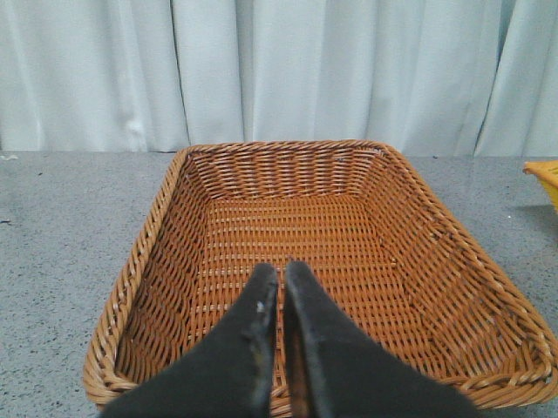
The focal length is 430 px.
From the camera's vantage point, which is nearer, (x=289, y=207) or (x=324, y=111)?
(x=289, y=207)

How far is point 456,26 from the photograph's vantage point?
1.809 feet

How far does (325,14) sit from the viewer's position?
0.557 meters

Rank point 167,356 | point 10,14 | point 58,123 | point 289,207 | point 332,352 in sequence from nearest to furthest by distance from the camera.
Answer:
point 332,352 < point 167,356 < point 289,207 < point 10,14 < point 58,123

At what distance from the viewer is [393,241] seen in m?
0.389

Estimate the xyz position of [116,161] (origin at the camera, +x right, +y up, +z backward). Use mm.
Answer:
(-234, 43, -620)

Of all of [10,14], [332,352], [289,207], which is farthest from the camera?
[10,14]

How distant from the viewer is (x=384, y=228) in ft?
1.357

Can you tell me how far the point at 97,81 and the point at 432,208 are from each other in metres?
0.483

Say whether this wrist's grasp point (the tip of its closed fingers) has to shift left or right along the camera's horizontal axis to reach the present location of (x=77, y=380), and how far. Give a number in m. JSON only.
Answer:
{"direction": "left", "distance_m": 0.132}

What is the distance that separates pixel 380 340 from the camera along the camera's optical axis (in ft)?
0.982

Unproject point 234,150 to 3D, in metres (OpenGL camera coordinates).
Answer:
(-0.052, 0.047, -0.484)

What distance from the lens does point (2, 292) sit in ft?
1.183

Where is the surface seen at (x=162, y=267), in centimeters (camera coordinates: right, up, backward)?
(-8.5, -5.6, -31.4)

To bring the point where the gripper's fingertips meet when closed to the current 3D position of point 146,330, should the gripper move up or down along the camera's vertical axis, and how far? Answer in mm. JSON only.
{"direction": "down", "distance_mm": 52}

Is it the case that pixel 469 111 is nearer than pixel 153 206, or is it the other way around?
pixel 153 206

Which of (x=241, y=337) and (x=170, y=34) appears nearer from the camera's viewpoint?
(x=241, y=337)

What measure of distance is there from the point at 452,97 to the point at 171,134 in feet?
1.320

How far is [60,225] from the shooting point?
0.460 meters

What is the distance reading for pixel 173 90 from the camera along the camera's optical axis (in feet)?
1.968

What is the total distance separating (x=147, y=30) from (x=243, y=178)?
0.242m

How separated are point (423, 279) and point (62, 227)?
361mm

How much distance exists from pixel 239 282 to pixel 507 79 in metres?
0.479

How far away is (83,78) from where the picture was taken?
0.602 meters

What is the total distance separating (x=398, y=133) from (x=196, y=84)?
1.000ft

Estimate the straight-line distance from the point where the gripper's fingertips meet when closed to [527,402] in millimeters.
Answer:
154

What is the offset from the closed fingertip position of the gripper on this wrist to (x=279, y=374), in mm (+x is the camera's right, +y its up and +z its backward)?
(0, -79, -149)
